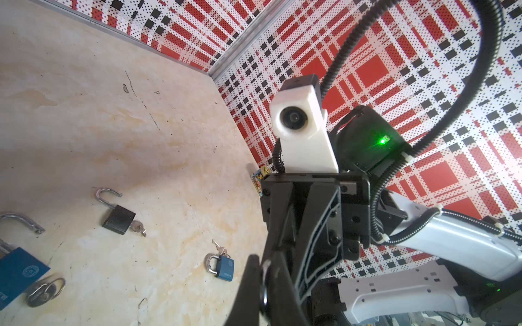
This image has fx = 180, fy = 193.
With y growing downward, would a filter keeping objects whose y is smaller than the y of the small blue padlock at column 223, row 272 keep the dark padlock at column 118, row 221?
yes
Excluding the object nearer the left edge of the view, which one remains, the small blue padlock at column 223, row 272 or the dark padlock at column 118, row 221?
the small blue padlock
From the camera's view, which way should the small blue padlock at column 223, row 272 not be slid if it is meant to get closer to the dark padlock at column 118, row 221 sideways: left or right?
right
